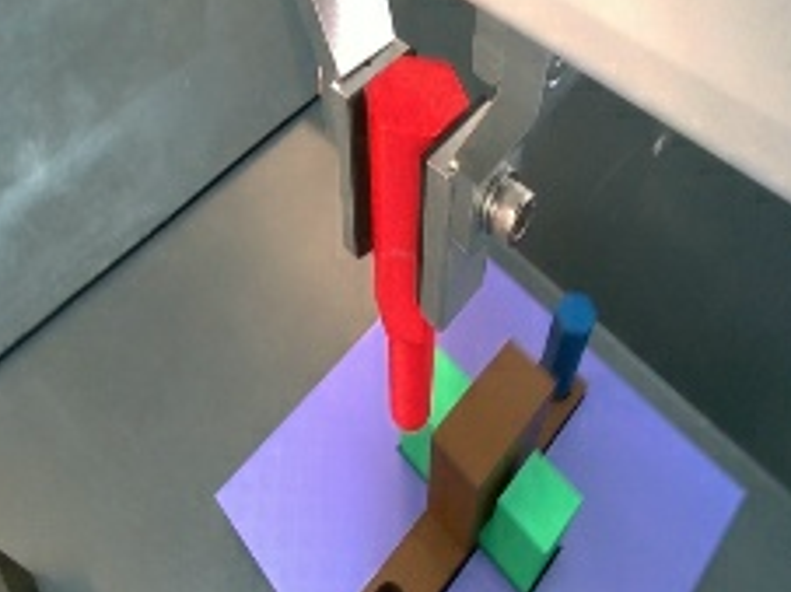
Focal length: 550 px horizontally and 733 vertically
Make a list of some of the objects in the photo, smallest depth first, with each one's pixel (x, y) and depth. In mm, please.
- brown block: [498, 418], 261 mm
- green block: [449, 387], 300 mm
- blue peg: [575, 317], 301 mm

